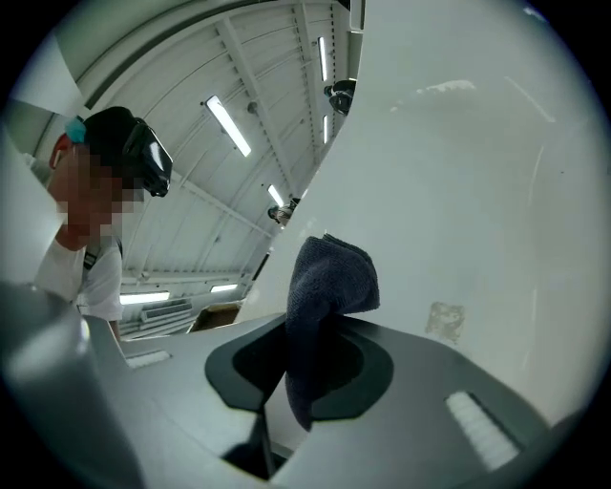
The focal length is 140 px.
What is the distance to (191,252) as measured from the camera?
8.418ft

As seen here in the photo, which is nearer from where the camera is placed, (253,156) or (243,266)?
(253,156)

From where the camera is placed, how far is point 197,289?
3125 millimetres

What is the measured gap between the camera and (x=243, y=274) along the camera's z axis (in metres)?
4.837

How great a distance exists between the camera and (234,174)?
2.630 metres

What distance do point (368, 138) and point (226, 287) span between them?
4733mm

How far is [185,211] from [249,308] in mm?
2822

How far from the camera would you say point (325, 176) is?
0.230 metres

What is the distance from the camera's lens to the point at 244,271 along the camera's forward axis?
483.7 centimetres

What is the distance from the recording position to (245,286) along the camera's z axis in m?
5.108

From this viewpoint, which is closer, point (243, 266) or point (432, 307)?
point (432, 307)

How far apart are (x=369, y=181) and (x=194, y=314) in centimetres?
472.4

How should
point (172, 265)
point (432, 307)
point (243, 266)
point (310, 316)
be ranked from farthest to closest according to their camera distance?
point (243, 266) → point (172, 265) → point (432, 307) → point (310, 316)

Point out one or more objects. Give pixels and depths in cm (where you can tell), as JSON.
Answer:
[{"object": "cloth", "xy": [334, 278], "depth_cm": 8.3}, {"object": "tub wall", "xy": [477, 173]}]

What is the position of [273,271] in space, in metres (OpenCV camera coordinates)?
(-0.041, 0.039, 0.182)

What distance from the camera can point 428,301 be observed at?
0.445 feet

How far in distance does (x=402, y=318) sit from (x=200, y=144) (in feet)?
9.150

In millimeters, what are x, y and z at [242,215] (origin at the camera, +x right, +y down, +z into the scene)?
(-1633, -669, 3534)
